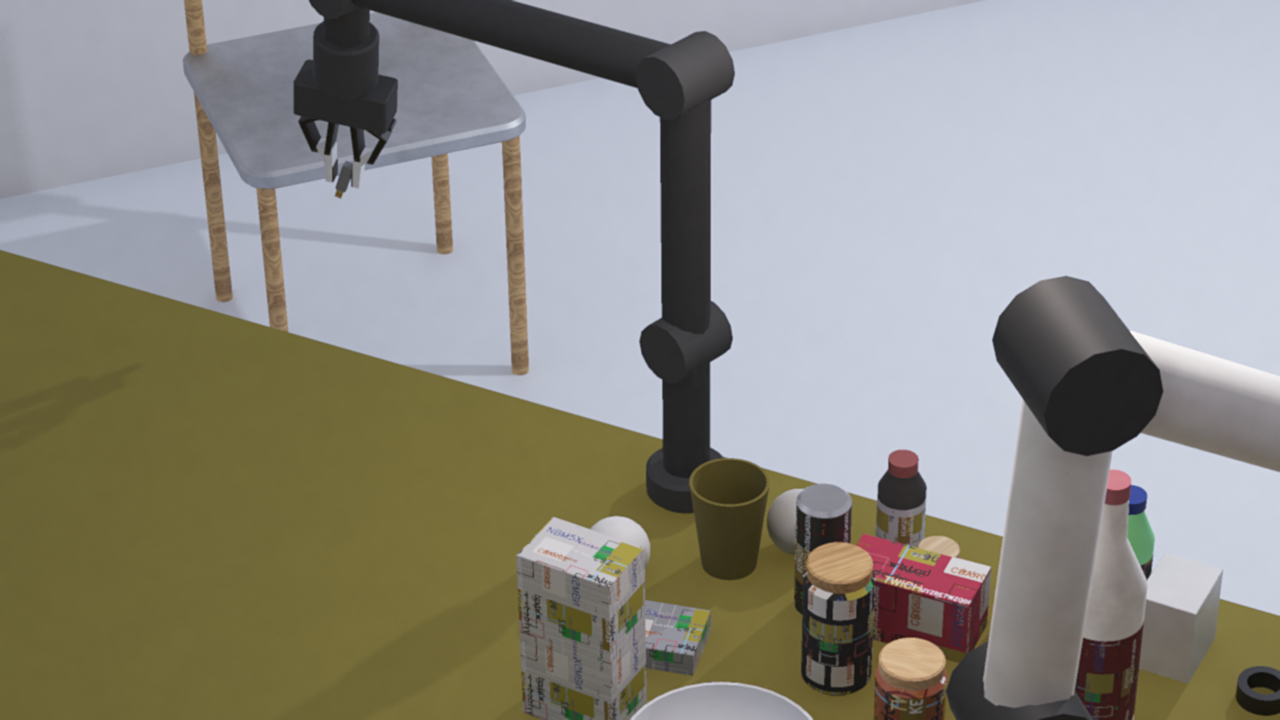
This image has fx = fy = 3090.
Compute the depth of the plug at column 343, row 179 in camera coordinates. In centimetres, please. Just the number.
339

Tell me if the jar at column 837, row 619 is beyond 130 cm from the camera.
yes

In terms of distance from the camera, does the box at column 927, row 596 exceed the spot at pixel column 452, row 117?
no

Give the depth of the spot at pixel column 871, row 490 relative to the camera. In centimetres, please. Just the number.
462

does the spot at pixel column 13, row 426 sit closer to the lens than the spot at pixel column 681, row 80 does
no

